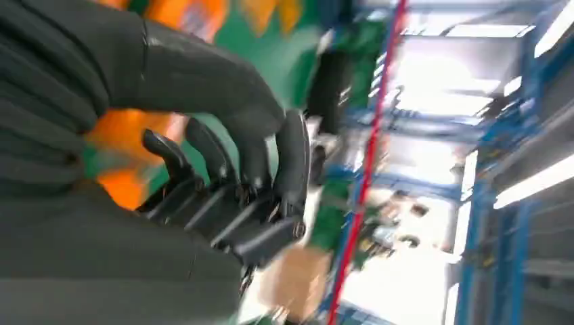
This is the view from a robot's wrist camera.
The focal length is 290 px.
What's the camera's distance to point 106,159 in meters? Answer: 0.31 m
Is point 367,104 at a shallower depth than point 119,189? True or false? Answer: false
Of point 359,69 and point 93,150, which is a longer way from the camera? Answer: point 359,69
